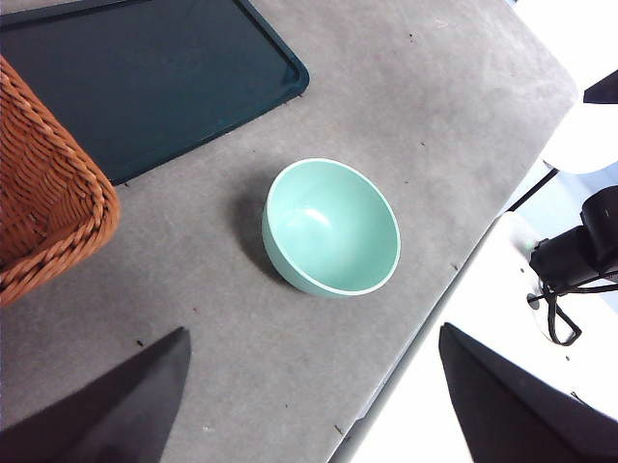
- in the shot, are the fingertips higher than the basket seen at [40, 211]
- No.
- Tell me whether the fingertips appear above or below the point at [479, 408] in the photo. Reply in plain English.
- In the photo, the fingertips are above the point at [479, 408].
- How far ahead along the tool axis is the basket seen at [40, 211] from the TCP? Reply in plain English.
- Approximately 6.6 in.
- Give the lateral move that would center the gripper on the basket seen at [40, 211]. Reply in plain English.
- Should be 7.1 in to the left.
